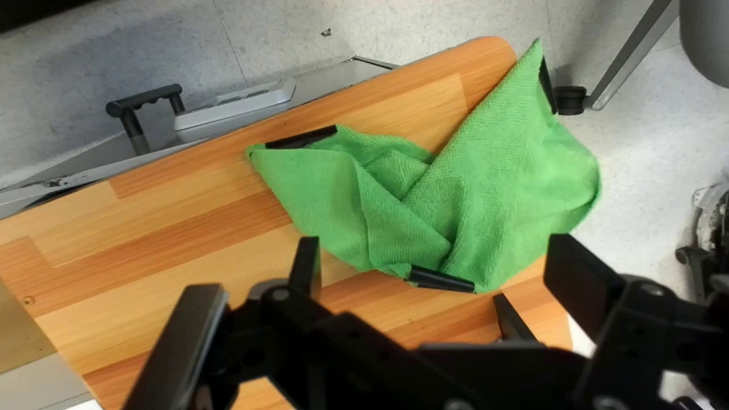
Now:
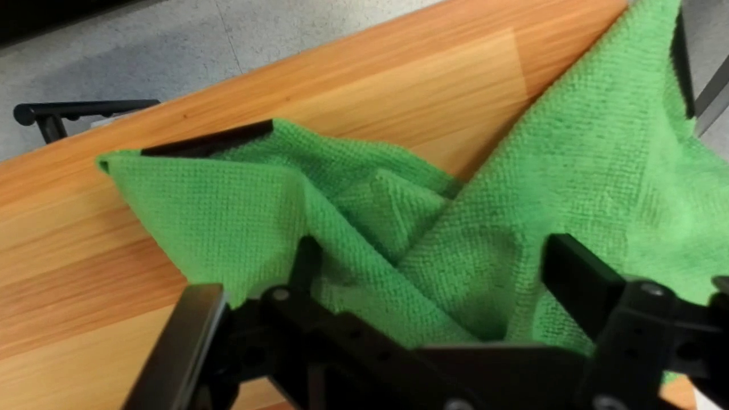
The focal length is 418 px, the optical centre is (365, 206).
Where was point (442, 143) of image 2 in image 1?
[423, 134]
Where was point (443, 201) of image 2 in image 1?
[425, 166]
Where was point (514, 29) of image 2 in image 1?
[460, 74]
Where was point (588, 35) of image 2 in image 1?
[497, 76]
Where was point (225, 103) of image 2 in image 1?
[306, 116]
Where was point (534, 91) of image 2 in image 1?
[470, 105]
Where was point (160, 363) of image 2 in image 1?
on the gripper
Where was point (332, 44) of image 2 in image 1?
[365, 83]
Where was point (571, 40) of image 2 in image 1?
[489, 79]
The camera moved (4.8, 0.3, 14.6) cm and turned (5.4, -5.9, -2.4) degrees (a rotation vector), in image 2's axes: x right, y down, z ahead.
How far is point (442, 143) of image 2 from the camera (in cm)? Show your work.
Same point in image 1: (423, 134)
Lens distortion: small
With the camera's turn undone = (423, 134) rotated by (-5.4, 5.9, 2.4) degrees = (469, 176)
Parallax in y = 176 - 143 = 33 px
Pixels from centre = 176 - 206 = -30 px
Depth = (focal length · move down - pixels from centre · move ahead) / parallax = (418 · 0.3 - (-30) · 14.6) / 33 = (125.4 - (-438)) / 33 = 563.4 / 33 = 17.1 cm
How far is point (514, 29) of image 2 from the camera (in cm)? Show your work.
Same point in image 1: (460, 74)
Lens distortion: small
With the camera's turn undone = (460, 74) rotated by (-5.4, 5.9, 2.4) degrees = (508, 118)
Parallax in y = 118 - 29 = 89 px
Pixels from centre = 118 - 206 = -88 px
Depth = (focal length · move down - pixels from centre · move ahead) / parallax = (418 · 0.3 - (-88) · 14.6) / 89 = (125.4 - (-1284.8)) / 89 = 1410.2 / 89 = 15.8 cm
